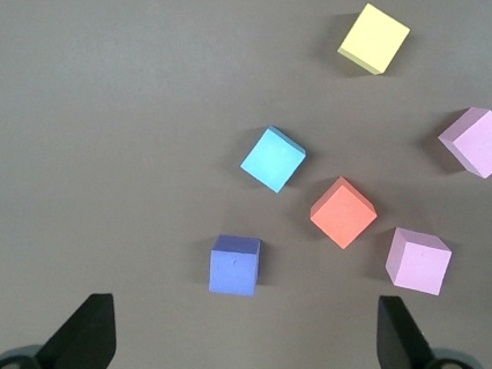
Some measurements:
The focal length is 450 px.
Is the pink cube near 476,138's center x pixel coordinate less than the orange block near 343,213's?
no
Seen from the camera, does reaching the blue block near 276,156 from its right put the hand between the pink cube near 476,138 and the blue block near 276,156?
yes
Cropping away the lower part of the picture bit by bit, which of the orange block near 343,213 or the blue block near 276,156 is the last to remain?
the blue block
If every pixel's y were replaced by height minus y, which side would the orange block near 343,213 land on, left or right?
right
